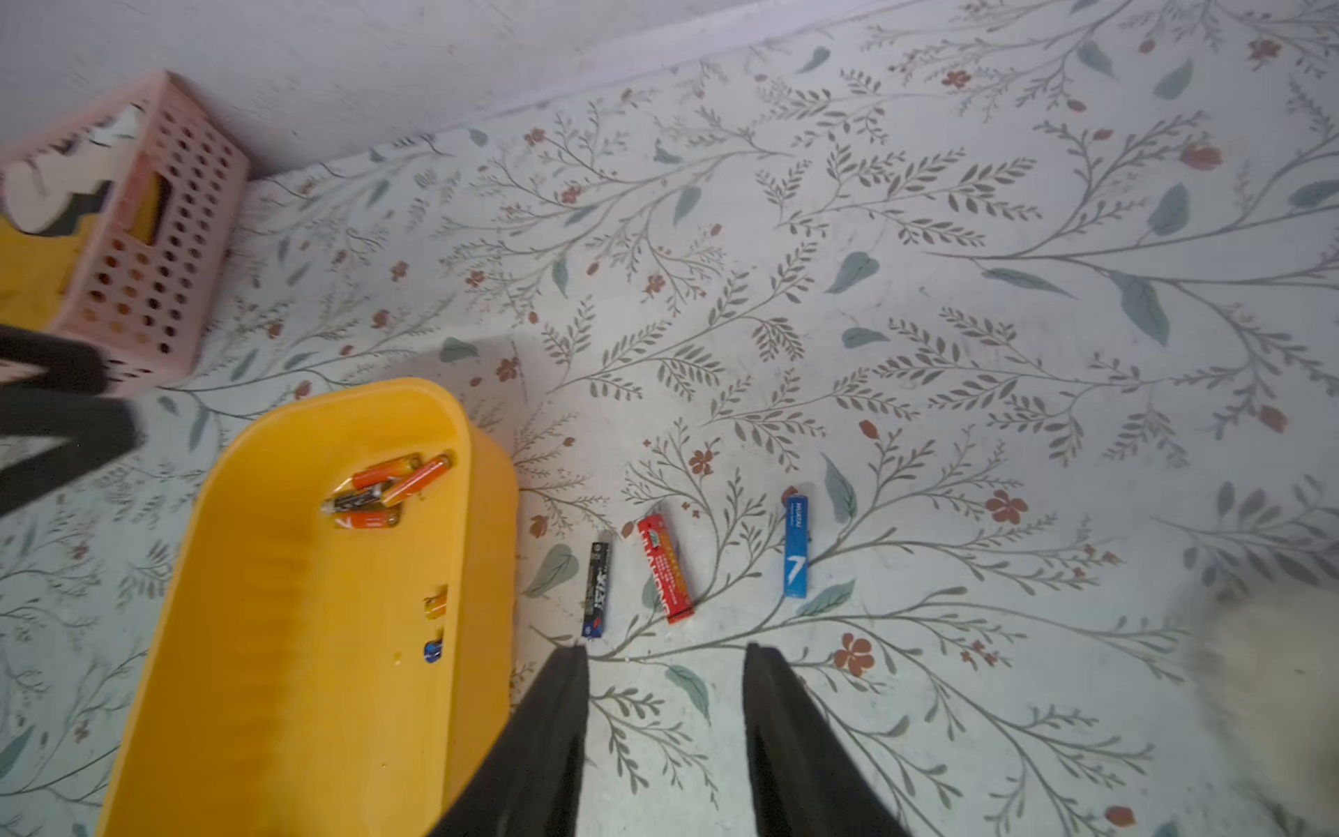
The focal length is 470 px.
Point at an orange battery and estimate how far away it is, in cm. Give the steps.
Position in the image: (402, 466)
Opposite edges: (348, 482), (422, 461)
Span in pixels = sqrt((422 - 348)^2 + (482 - 461)^2) = 77 px
Actual span: about 5.0 cm
Depth = focal length * actual span / span in pixels = 470 * 5.0 / 77 = 30.5 cm
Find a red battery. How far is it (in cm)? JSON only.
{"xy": [667, 573], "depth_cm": 22.3}
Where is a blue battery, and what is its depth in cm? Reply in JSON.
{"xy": [797, 507], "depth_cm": 22.2}
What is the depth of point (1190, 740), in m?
0.168
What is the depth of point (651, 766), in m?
0.208
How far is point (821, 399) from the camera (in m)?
0.245
